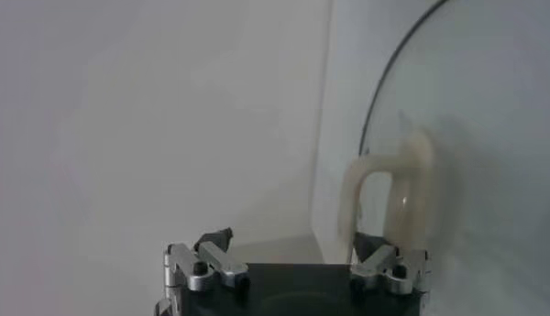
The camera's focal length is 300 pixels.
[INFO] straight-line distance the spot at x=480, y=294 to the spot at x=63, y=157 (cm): 56
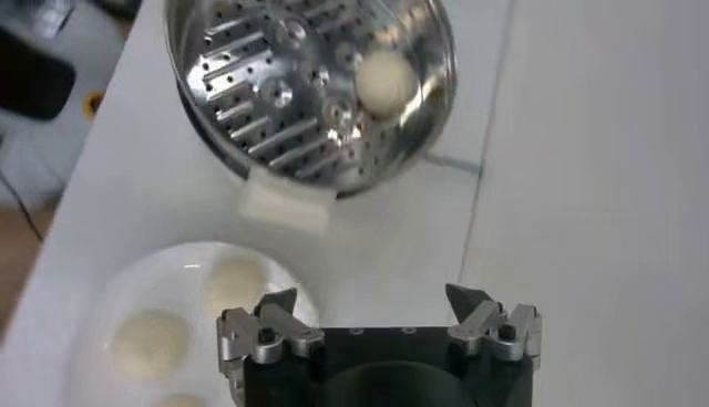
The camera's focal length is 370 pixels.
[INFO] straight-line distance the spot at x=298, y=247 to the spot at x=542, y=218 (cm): 35
